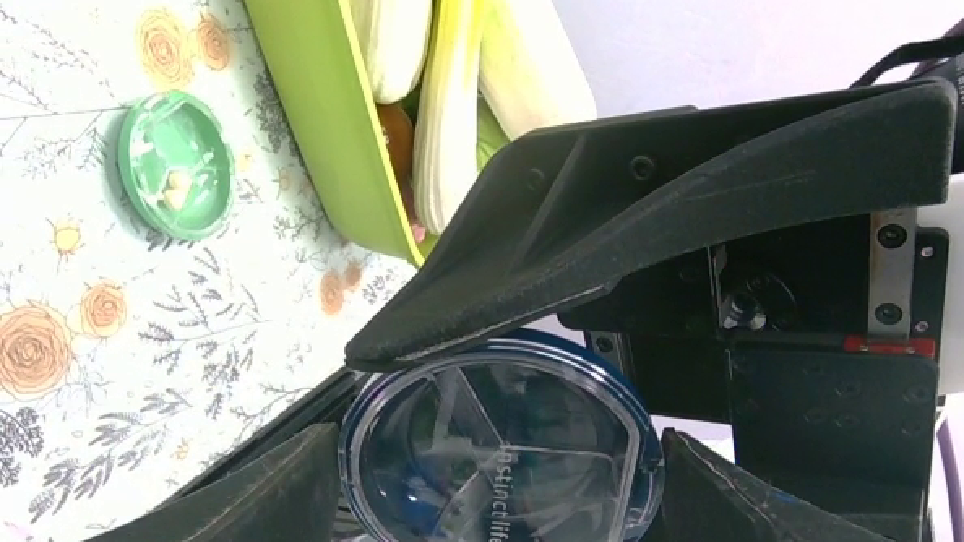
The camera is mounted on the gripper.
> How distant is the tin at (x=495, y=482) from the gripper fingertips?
Approximately 9 millimeters.
